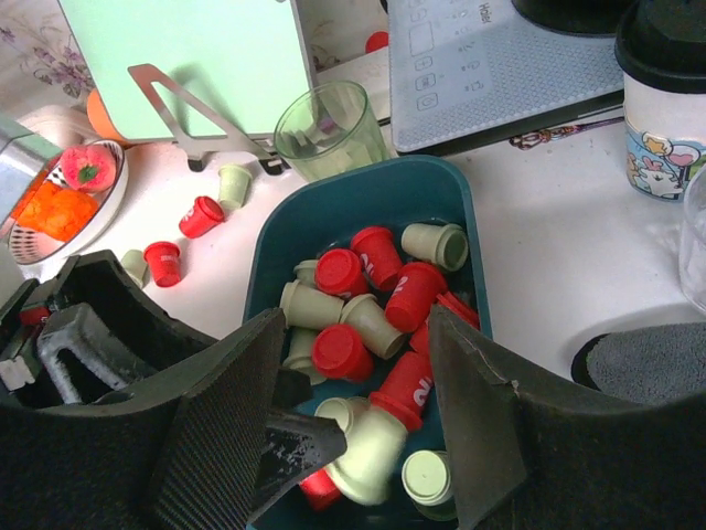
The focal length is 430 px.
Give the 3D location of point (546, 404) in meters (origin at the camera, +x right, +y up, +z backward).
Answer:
(0.029, -0.021, -0.065)

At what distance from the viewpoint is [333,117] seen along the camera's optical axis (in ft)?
1.250

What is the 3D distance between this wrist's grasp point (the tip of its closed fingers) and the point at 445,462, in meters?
0.127

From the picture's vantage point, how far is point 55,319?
127mm

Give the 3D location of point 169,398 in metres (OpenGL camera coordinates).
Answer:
(-0.033, -0.023, -0.075)

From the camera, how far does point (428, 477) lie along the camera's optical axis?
22.6 cm

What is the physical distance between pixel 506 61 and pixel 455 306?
0.207 meters

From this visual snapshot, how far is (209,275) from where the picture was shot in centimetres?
43.9

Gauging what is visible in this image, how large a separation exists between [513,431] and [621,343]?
199 mm

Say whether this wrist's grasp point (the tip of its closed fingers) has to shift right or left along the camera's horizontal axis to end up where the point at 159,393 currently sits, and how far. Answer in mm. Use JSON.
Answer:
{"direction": "left", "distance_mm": 30}

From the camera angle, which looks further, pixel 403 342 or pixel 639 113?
pixel 403 342

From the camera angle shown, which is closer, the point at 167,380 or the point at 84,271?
the point at 167,380

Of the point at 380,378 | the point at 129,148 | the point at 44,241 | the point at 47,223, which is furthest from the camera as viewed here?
the point at 129,148

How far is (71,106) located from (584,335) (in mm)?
728

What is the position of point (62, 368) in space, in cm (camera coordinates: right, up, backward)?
(-8.4, -2.9, -12.2)

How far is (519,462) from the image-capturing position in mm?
64

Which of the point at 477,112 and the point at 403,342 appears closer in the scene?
the point at 403,342

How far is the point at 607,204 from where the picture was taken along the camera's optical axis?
302 mm

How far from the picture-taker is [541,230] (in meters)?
0.313

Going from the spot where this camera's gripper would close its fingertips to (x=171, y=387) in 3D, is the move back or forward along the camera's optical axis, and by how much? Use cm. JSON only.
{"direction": "back", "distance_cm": 6.7}

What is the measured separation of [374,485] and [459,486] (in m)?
0.160

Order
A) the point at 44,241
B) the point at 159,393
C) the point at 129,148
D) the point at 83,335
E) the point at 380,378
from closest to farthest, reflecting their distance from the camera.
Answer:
1. the point at 159,393
2. the point at 83,335
3. the point at 380,378
4. the point at 44,241
5. the point at 129,148

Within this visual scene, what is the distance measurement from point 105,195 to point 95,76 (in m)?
0.148

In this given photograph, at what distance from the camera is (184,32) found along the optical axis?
0.417 meters

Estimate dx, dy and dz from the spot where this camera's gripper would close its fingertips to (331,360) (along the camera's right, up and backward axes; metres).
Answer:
(-0.010, -0.042, -0.133)

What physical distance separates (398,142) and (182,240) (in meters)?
0.279

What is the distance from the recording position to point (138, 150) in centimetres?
63.8
